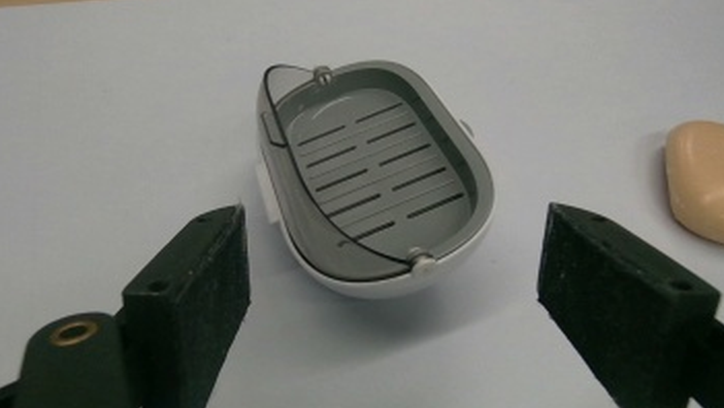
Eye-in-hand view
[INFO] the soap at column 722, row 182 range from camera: 24 cm
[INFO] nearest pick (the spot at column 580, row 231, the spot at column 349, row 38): The spot at column 580, row 231
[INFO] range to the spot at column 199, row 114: 28 cm
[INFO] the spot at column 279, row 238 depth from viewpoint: 22 cm
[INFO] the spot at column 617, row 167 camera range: 28 cm
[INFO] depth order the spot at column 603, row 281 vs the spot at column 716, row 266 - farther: The spot at column 716, row 266
